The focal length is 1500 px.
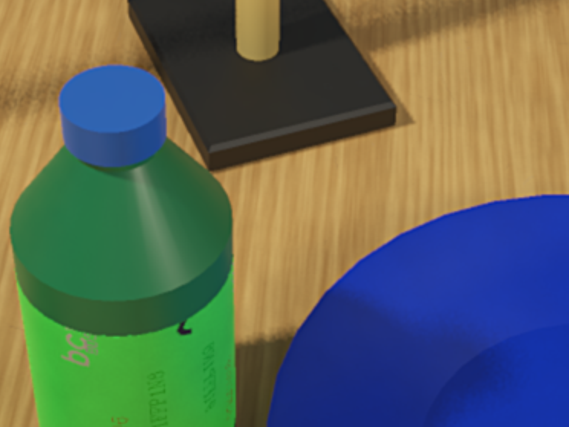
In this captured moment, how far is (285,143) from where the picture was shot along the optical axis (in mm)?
651

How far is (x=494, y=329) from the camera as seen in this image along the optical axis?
1.899 feet

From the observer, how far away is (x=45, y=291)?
453 mm

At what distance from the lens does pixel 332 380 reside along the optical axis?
546mm

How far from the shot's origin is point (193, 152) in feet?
2.16

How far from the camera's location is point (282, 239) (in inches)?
24.42

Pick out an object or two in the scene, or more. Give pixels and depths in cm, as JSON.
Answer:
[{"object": "bottle", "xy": [127, 305], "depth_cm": 44.7}]

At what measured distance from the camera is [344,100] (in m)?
0.66
